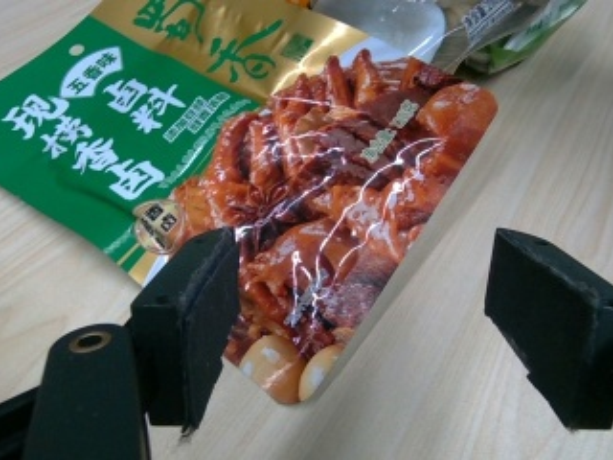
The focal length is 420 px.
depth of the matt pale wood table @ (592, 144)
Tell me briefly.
It's 22.4 cm away.
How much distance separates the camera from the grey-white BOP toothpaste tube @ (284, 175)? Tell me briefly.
This photo doesn't show any grey-white BOP toothpaste tube.
